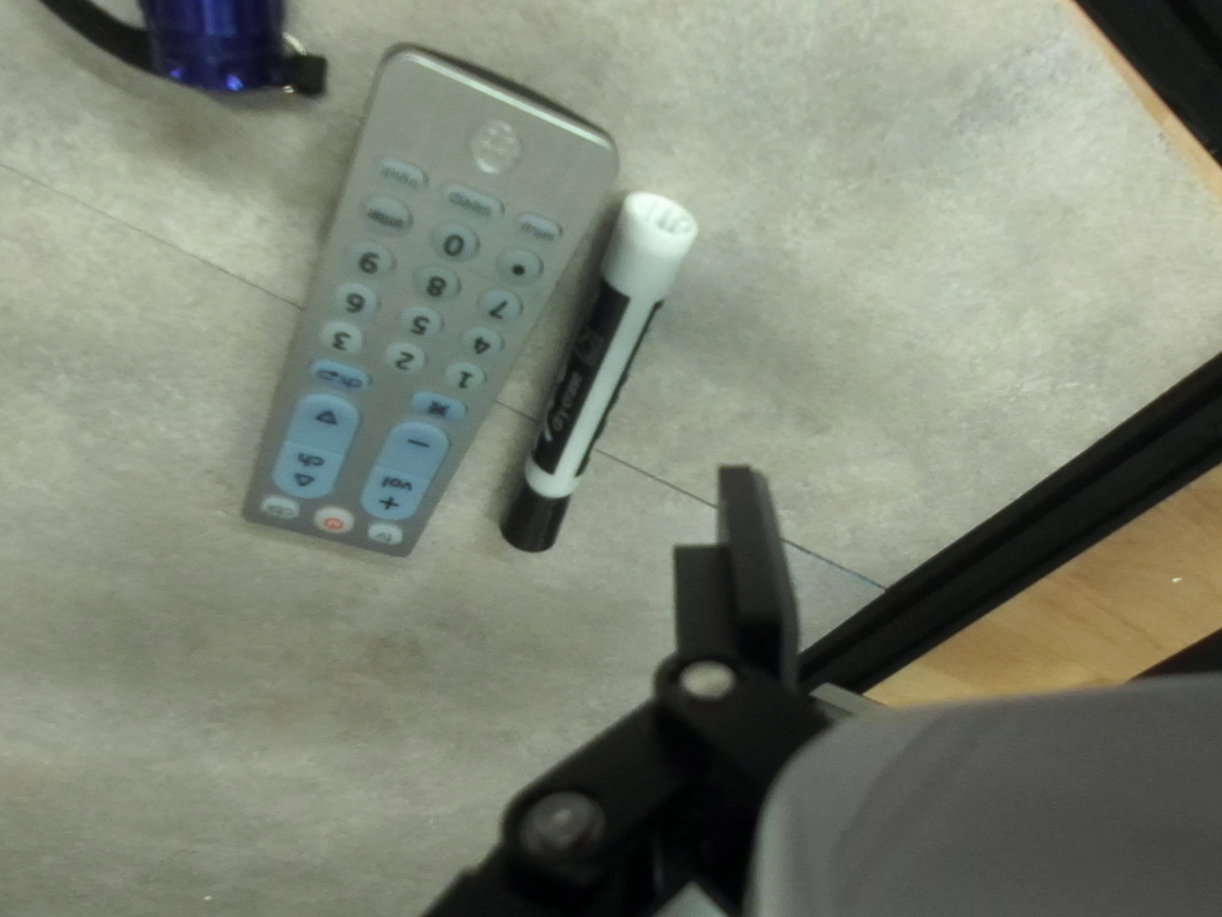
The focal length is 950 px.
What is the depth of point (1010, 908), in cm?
6.5
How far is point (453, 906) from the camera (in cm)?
9.1
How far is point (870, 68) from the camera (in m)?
0.210
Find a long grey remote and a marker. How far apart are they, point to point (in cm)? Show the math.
Long grey remote: pixel (479, 172), depth ≈ 18.9 cm
Marker: pixel (655, 229), depth ≈ 21.6 cm
Offset in the image plane ≈ 3.4 cm
Depth offset = 21.6 − 18.9 = 2.7 cm
Distance = √(offset in the image plane² + depth offset²) = √(3.4² + 2.7²) = 4.3 cm
